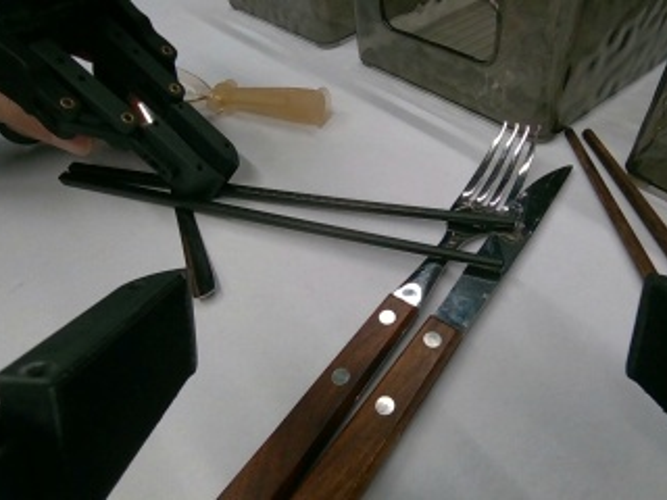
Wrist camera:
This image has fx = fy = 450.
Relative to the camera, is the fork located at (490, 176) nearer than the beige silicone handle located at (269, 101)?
Yes
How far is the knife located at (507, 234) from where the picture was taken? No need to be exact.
Close to 18 cm.
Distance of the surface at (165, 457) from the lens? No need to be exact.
Depth: 15 cm.
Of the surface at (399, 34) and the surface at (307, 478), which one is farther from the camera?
I think the surface at (399, 34).
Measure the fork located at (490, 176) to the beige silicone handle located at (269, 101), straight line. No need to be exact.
14 cm
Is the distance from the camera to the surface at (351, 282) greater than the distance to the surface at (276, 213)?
No
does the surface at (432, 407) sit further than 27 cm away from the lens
No
